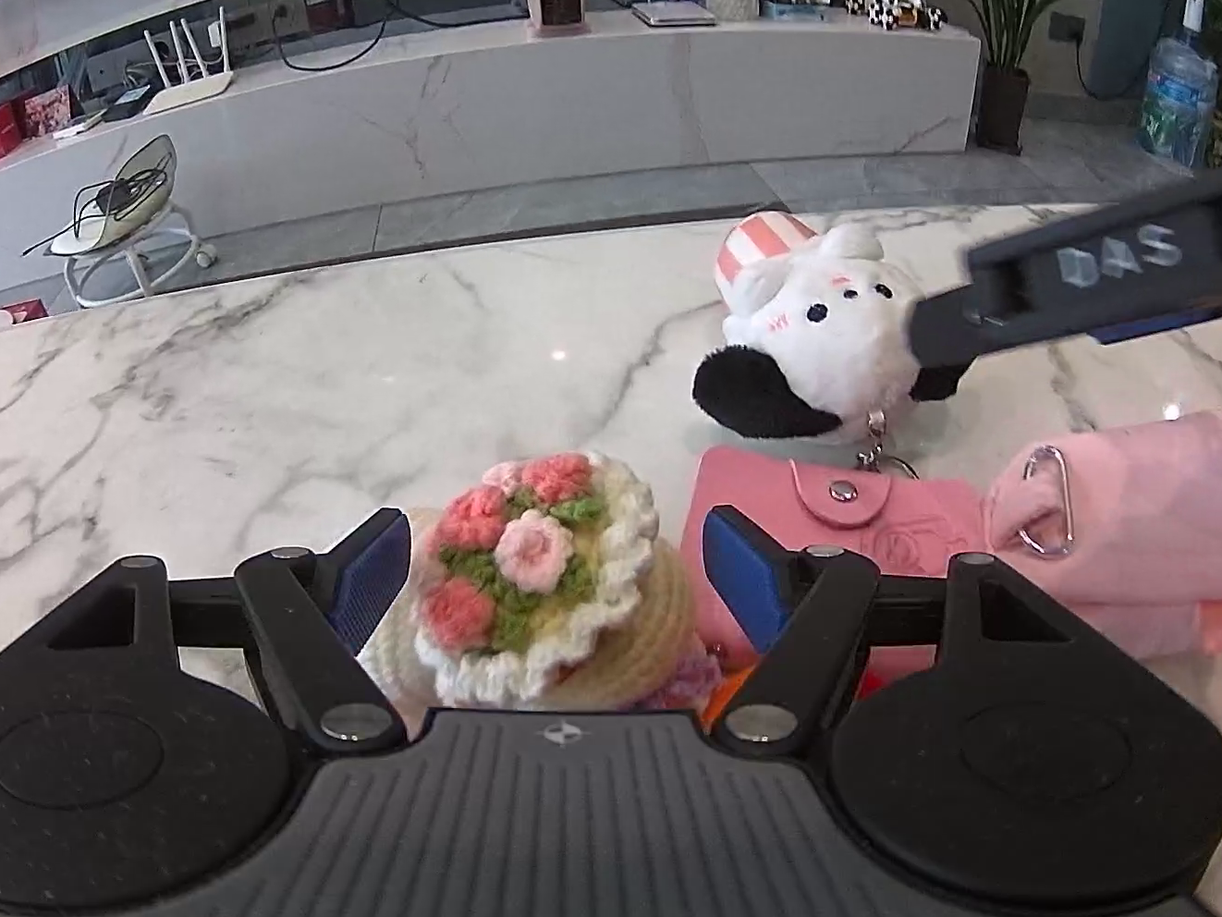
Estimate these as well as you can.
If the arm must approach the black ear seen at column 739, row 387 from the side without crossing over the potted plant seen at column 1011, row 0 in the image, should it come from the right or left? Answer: left
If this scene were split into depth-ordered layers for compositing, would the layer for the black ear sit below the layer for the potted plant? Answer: no
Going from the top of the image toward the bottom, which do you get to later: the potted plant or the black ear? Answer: the black ear
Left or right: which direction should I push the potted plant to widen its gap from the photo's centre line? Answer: right
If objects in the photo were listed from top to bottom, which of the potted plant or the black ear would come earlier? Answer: the potted plant
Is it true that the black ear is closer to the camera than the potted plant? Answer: yes
